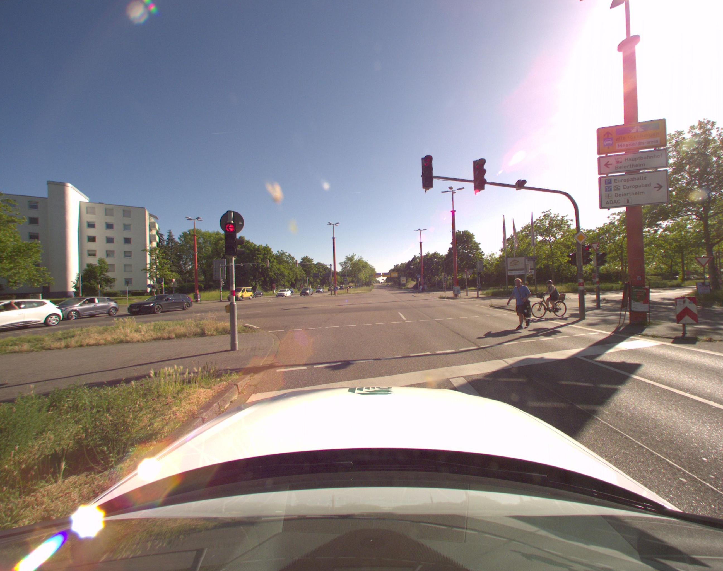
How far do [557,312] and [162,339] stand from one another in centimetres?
1706

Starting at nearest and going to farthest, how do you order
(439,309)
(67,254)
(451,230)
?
(439,309) → (451,230) → (67,254)

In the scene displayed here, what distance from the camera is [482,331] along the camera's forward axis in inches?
348

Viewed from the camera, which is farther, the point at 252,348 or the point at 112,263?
the point at 112,263

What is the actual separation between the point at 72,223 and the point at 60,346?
6175cm

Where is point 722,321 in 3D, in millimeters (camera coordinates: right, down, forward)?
(12880, 1359, 9802)

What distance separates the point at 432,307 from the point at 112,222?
67.7 m

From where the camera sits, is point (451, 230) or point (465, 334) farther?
point (451, 230)

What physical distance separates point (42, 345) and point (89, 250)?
63.4m

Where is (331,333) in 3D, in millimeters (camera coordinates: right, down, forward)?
(-1186, 1649, 9182)

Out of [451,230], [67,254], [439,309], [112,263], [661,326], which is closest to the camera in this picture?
[661,326]

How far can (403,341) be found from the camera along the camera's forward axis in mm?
7365

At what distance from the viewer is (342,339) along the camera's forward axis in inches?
316

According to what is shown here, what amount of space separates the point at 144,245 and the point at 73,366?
2590 inches

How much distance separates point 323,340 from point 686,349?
865 cm

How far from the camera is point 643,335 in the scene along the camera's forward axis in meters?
7.67

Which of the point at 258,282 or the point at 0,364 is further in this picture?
the point at 258,282

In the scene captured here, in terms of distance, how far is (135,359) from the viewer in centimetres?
624

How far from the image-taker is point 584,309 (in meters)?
14.7

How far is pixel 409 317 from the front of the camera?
1303 centimetres

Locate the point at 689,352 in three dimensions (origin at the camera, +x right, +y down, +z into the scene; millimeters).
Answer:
(6911, 1457, 5786)

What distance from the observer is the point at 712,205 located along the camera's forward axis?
22387 mm

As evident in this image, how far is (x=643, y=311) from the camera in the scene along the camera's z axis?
13.5 meters
